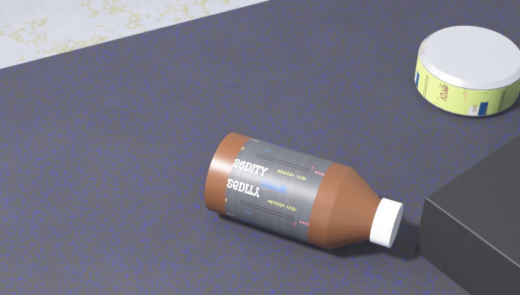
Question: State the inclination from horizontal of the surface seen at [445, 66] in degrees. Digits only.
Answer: 0

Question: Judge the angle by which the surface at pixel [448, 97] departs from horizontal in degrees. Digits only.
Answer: 90

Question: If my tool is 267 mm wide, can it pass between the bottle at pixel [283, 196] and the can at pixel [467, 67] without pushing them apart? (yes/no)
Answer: no

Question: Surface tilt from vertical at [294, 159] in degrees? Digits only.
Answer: 83

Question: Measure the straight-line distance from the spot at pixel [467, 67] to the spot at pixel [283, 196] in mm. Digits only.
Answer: 214

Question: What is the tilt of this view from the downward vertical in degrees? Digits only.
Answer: 48

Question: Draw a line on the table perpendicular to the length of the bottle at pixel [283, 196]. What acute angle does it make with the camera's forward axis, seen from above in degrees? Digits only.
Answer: 24

